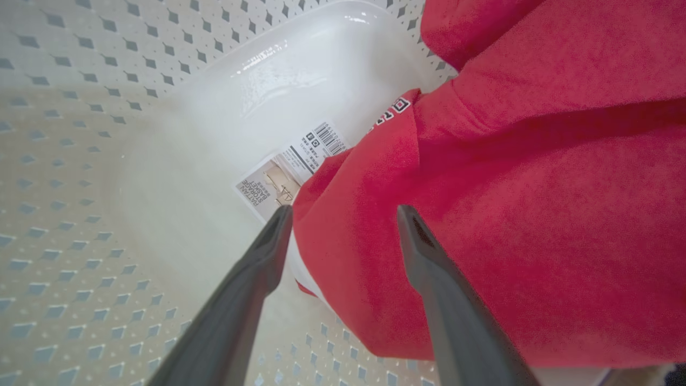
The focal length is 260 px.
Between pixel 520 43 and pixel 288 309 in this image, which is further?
pixel 288 309

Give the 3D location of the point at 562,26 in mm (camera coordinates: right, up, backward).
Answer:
(85, 65, -98)

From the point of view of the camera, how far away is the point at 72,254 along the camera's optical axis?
129 millimetres

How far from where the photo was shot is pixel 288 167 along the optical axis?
198 millimetres

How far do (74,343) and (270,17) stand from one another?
20.9 cm

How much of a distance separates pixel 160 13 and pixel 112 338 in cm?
16.3

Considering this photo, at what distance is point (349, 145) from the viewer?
208 mm

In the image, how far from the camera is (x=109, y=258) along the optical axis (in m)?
0.150

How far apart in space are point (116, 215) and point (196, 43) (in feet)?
0.395

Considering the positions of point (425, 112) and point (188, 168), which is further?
point (188, 168)

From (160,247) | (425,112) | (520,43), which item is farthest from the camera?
(160,247)

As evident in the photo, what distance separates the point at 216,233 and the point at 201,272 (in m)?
0.031

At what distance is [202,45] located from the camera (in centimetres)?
16.0

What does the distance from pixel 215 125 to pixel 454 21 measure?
0.162 meters

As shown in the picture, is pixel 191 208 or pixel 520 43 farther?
pixel 191 208

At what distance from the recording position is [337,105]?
20.6 centimetres

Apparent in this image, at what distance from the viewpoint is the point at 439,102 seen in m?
0.138

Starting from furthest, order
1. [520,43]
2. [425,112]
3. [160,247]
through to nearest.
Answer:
[160,247] → [425,112] → [520,43]

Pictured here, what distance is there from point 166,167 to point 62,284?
8.9 centimetres

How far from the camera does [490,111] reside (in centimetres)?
12.3

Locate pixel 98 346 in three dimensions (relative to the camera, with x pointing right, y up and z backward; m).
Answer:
(-0.115, -0.072, -0.113)

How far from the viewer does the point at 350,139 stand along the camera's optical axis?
20.8cm

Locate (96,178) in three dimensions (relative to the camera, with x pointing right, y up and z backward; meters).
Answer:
(-0.153, 0.009, -0.156)
